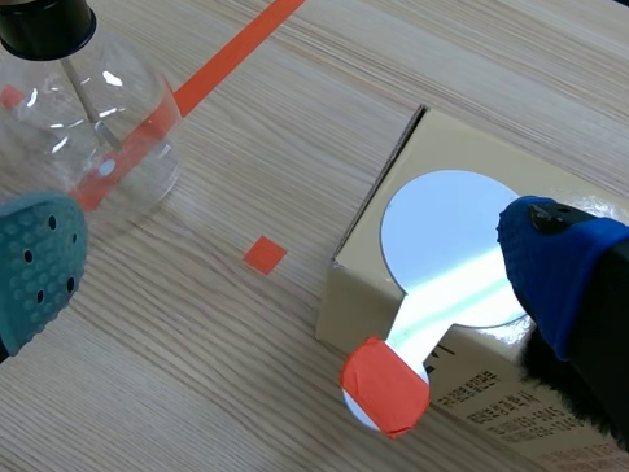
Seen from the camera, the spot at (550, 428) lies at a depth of 203 mm.
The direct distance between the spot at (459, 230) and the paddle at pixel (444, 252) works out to 12 mm.
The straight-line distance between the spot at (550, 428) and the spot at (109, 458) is 202 mm.
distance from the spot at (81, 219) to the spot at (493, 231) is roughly 151 mm
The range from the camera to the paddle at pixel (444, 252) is 194 mm.
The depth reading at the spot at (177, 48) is 377 mm.
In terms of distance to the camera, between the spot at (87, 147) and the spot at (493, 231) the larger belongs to the spot at (87, 147).
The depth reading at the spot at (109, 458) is 255 mm.
